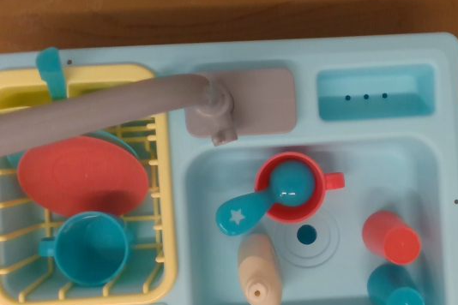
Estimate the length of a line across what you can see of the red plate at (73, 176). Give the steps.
Actual size ≈ 9.8 cm
Edges: (18, 178), (147, 173)
Apparent size = √((147 - 18)² + (178 - 173)²) = 129 px
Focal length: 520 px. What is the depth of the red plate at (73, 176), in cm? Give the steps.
Distance from the camera = focal length · actual size / apparent size = 520 · 9.8 / 129 = 39.5 cm
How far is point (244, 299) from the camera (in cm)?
47.0
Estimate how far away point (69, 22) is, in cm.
50.8
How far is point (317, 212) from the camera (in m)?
0.473
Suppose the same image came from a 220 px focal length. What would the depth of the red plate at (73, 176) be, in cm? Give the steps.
Distance from the camera = focal length · actual size / apparent size = 220 · 9.8 / 129 = 16.7 cm
